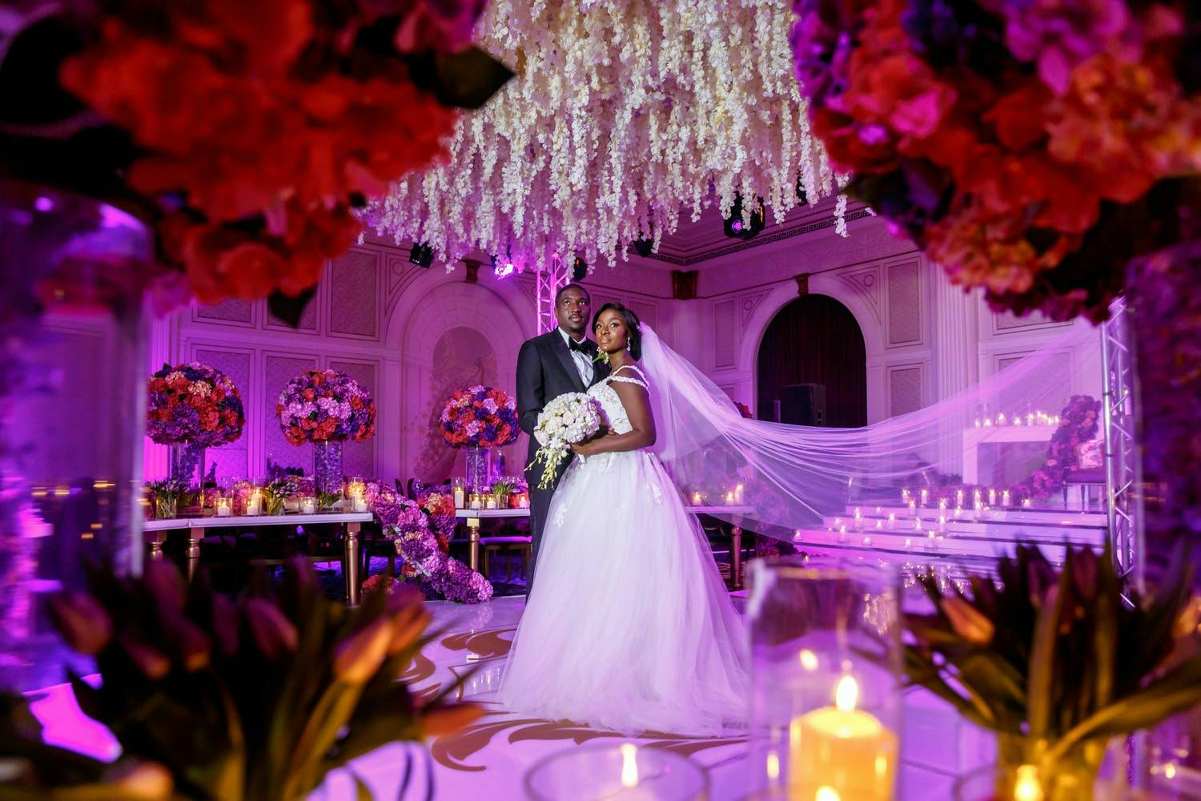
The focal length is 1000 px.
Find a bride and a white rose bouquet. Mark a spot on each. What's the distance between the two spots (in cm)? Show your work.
Bride: pixel (628, 580), depth ≈ 379.8 cm
White rose bouquet: pixel (564, 430), depth ≈ 402.6 cm
Offset across the image ≈ 61.4 cm
Depth offset = 402.6 − 379.8 = 22.8 cm
Distance = √(offset across the image² + depth offset²) = √(61.4² + 22.8²) = 65.5 cm
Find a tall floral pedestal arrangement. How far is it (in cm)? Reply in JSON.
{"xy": [191, 419], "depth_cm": 485.2}
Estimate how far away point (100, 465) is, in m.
1.713
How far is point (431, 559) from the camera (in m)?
6.010
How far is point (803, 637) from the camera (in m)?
1.706
